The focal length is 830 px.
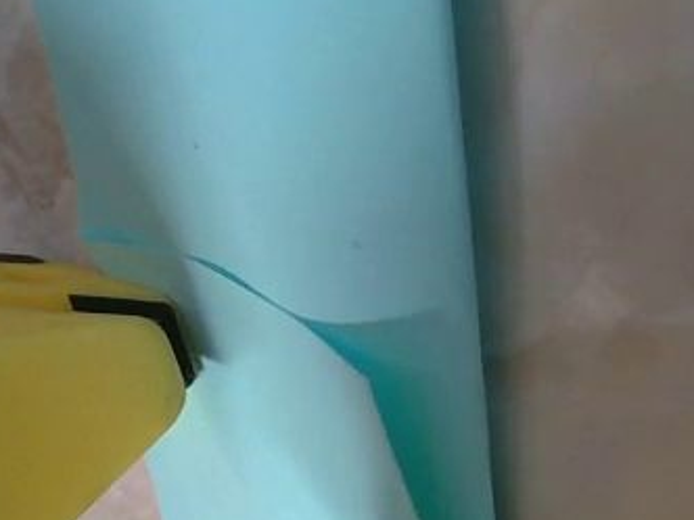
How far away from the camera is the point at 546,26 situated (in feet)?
0.217

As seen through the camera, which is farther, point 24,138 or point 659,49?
point 24,138

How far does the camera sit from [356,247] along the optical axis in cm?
8.9

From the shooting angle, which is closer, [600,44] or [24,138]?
[600,44]

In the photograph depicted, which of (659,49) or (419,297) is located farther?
(419,297)

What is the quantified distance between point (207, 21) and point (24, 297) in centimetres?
5.7

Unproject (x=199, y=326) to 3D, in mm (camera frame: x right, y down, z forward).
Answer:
(-22, 10, 126)

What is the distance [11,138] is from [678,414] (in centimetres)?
13.9

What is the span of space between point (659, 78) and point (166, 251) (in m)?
0.085

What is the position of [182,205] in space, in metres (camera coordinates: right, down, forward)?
(-0.023, -0.007, 0.118)

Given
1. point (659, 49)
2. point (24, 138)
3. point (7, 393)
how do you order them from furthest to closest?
point (24, 138), point (7, 393), point (659, 49)

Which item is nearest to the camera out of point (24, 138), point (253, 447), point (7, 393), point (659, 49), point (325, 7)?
point (659, 49)

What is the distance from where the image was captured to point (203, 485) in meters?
0.145

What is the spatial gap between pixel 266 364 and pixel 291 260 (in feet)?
0.067

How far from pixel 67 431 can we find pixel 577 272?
2.73 inches

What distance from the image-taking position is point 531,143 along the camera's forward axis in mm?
71

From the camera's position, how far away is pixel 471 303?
8.0 cm

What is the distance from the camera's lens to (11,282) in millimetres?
133

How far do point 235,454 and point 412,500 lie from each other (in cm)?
4.4

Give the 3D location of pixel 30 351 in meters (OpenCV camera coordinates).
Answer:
(-0.039, 0.012, 0.104)

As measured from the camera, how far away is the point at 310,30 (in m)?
0.084

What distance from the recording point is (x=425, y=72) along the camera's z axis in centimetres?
7.4

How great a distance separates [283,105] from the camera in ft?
0.300
